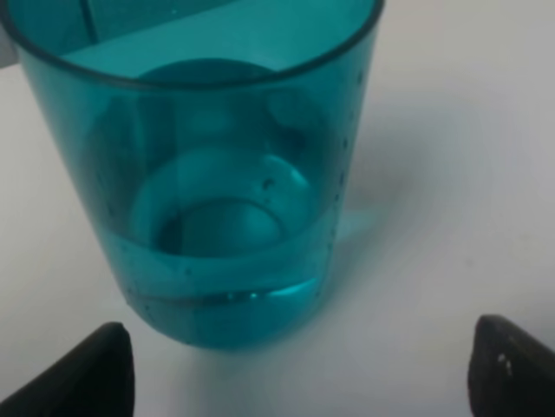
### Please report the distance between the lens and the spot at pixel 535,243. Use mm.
approx. 181 mm

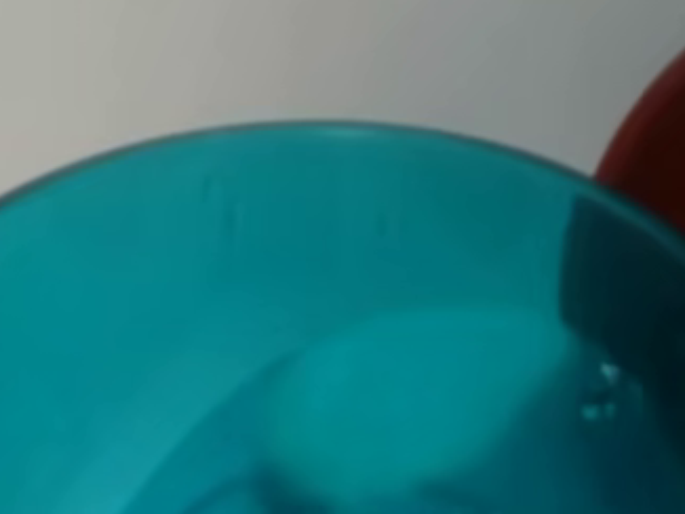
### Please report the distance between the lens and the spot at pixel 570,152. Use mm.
approx. 264 mm

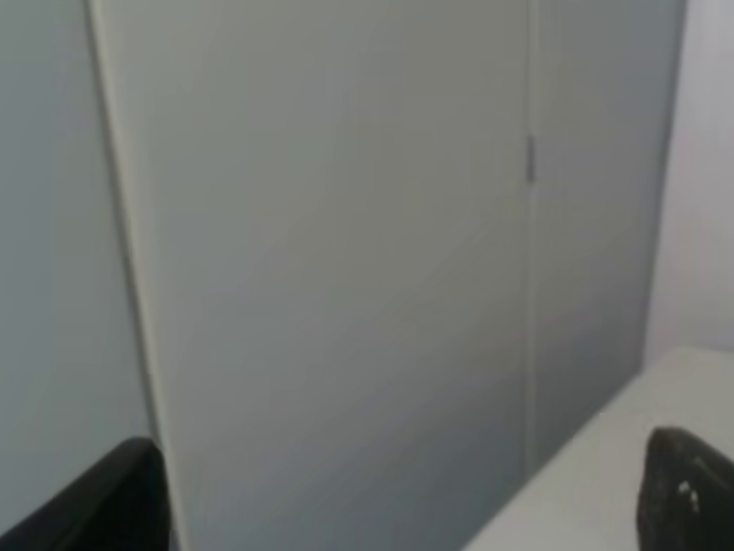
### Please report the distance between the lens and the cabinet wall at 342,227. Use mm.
approx. 537 mm

